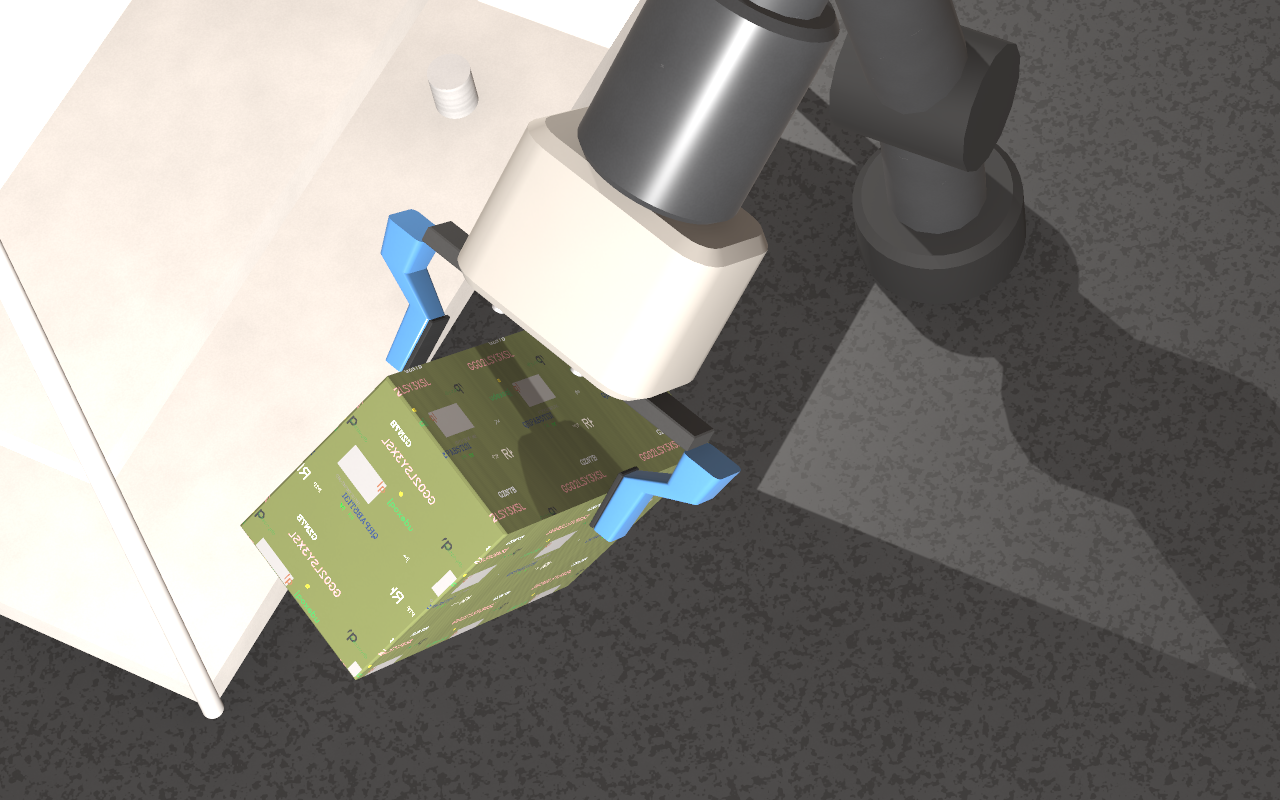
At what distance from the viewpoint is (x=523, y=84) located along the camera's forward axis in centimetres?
174.6

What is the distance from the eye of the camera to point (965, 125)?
1.569 metres

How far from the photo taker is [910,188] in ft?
5.350

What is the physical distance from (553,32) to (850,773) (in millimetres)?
377

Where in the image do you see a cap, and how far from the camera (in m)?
[452,86], 1.723 m

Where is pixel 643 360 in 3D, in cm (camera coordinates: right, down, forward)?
(0.1, -1.2, 126.4)

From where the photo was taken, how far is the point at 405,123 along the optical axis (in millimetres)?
1744

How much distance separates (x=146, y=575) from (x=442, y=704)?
0.500 ft

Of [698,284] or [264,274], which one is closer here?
[698,284]

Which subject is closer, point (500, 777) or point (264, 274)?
point (500, 777)

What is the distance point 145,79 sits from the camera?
154.9cm

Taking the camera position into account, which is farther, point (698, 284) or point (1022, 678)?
point (1022, 678)

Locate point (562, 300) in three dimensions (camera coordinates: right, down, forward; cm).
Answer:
(-2.4, -3.1, 127.0)

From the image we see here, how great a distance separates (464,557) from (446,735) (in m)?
0.358

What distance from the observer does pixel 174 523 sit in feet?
5.428

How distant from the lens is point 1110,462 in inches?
64.18

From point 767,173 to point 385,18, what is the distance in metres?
0.237

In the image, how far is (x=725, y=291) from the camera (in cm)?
127.0
